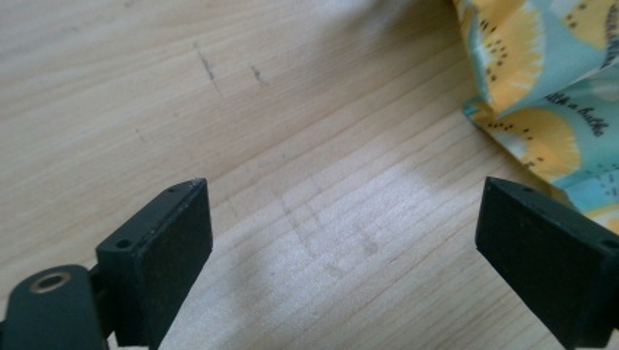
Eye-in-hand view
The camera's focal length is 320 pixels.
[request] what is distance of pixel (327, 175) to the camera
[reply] approx. 140 millimetres
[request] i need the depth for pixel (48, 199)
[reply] approx. 146 millimetres
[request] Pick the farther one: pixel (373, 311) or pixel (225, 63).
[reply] pixel (225, 63)
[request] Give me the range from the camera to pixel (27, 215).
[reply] approx. 143 millimetres
